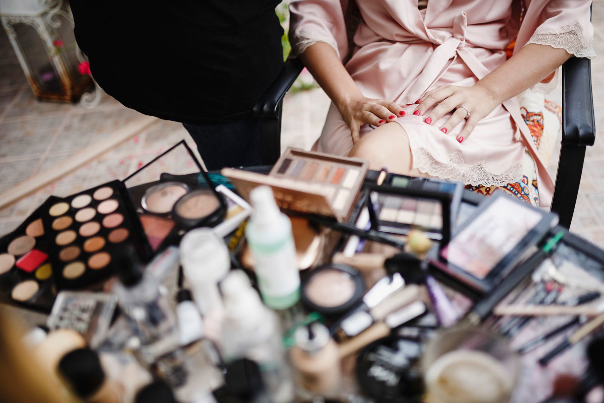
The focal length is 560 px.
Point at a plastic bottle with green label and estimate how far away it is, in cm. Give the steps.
Position in the image: (273, 251)
Edges: (259, 186), (284, 308)
Span in the image = sqrt((284 - 259)^2 + (308 - 186)^2) = 125 px
Actual span: about 14.0 cm
Distance from the camera = focal length * actual span / span in the image = 560 * 14.0 / 125 = 62.7 cm
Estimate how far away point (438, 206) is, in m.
0.77
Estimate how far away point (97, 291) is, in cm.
74.5
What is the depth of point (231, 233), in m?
0.80
